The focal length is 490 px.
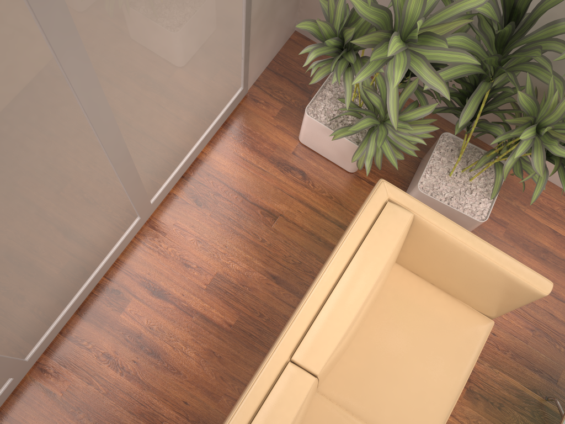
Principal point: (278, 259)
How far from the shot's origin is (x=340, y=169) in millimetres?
3008

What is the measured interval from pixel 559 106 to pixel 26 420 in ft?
8.91

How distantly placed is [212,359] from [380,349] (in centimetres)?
91

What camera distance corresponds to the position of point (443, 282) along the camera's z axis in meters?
2.37

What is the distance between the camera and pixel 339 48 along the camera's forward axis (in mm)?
2119

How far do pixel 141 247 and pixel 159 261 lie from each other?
0.43ft

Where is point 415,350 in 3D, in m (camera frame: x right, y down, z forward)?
(0.65, 0.43, 2.31)

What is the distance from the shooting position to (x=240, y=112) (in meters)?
3.06

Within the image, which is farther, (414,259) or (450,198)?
(450,198)

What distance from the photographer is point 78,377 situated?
8.34 ft

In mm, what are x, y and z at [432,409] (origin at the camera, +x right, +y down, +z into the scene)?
(707, 689, 2239)

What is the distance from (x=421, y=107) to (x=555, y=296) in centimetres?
151

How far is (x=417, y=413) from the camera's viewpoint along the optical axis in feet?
7.32

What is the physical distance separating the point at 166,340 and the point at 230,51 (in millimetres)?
1560

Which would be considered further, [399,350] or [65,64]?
[399,350]

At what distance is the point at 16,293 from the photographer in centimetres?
198

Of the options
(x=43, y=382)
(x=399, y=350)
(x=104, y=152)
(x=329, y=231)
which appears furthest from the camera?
(x=329, y=231)

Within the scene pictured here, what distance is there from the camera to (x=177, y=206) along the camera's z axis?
2851mm

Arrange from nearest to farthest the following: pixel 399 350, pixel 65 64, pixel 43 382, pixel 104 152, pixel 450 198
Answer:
pixel 65 64 → pixel 104 152 → pixel 399 350 → pixel 43 382 → pixel 450 198

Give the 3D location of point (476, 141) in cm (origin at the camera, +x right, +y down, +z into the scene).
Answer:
(128, -76, 315)

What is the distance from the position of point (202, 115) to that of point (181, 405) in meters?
1.56

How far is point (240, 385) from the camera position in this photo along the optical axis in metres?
2.60

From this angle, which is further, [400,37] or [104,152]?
[104,152]
